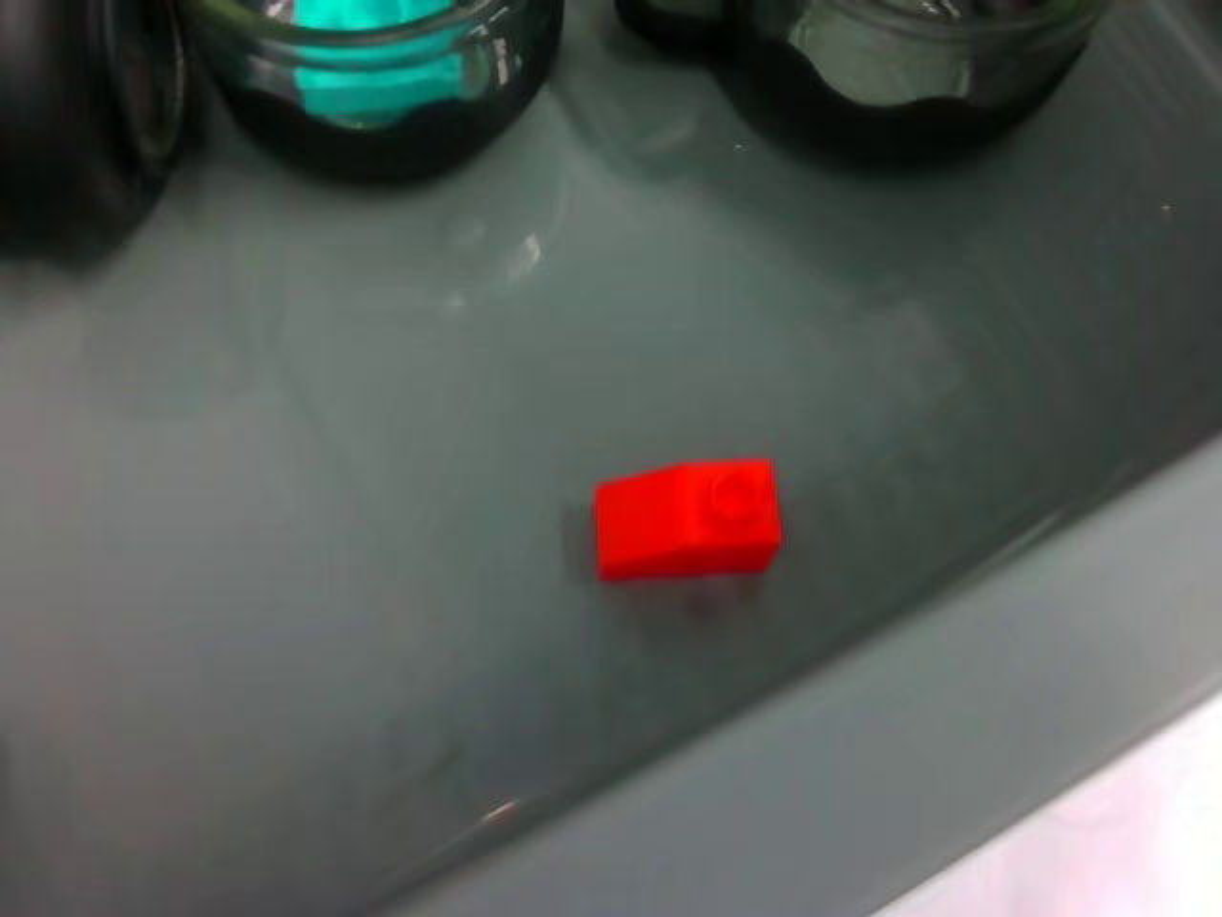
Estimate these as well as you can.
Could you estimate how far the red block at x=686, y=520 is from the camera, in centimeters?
19.7 centimeters.
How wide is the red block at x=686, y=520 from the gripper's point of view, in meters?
0.033 meters.
